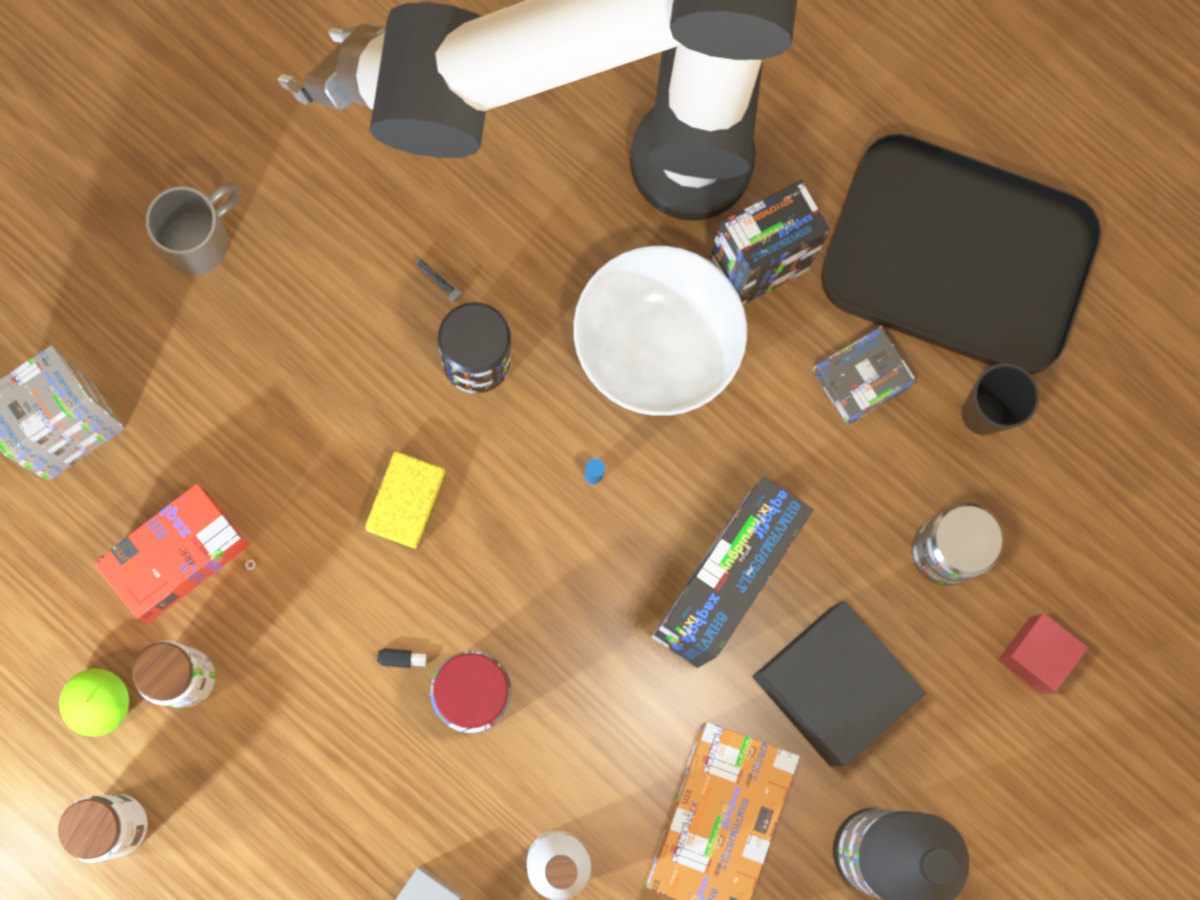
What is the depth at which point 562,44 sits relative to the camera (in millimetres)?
1626

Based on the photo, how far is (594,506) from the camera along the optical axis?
78.74 inches

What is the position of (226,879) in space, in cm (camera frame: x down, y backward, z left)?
(43.4, -192.3, 37.8)

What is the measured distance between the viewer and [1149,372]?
204.7cm

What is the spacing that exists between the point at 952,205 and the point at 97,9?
95.4 cm

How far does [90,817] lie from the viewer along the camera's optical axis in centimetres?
179.8

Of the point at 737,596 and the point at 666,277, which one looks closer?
the point at 737,596

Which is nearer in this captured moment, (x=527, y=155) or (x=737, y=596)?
(x=737, y=596)

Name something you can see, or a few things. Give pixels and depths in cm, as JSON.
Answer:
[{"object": "box", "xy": [171, 554], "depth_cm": 190.6}]

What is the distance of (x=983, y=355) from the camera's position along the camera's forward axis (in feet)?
6.626

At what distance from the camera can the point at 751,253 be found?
1886 millimetres

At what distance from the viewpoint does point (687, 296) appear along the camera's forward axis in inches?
79.86

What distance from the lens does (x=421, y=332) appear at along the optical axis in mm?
2024

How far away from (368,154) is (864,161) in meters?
0.538

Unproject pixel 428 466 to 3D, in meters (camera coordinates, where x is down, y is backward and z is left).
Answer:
(0.017, -1.974, 0.178)

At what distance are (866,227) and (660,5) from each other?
554 millimetres

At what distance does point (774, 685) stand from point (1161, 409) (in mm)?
536
